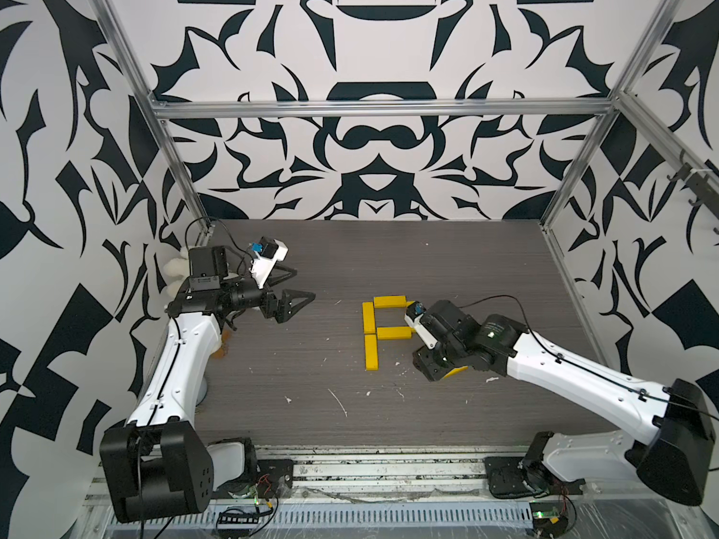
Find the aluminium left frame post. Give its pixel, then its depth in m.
(104, 14), 0.761 m
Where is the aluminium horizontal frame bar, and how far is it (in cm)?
(234, 108), 94.4 cm
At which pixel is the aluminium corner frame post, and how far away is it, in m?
(663, 19), 0.778 m
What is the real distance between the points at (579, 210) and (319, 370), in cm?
91.1
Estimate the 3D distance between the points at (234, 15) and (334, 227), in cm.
65.1
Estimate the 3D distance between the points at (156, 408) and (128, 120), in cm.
76.0
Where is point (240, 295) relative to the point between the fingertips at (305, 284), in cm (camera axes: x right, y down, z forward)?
-10.4, 1.5, -9.3
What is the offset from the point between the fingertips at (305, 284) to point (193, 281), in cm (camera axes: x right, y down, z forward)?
-17.1, -1.4, -13.9
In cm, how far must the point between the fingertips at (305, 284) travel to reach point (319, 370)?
27.2
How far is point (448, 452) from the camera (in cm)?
80.9
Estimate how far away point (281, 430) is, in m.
0.818
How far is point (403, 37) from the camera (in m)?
0.829
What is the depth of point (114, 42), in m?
0.804
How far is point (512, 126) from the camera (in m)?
1.010
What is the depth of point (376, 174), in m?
1.117
